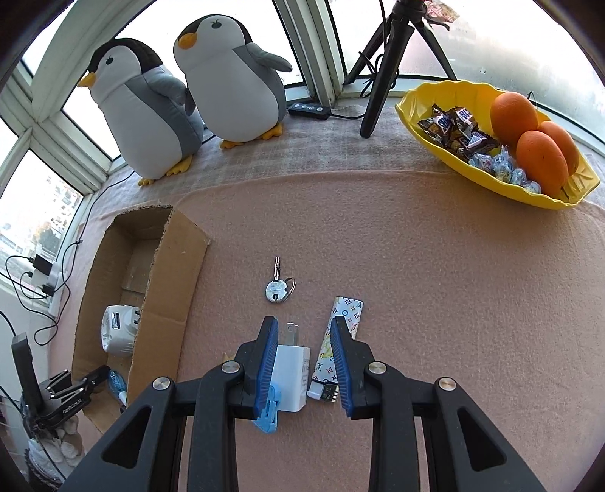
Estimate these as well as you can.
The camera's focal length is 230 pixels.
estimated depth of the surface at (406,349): 15.8 centimeters
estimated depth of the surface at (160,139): 28.9 centimeters
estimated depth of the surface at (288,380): 14.0 centimeters
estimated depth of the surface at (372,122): 23.8 centimeters
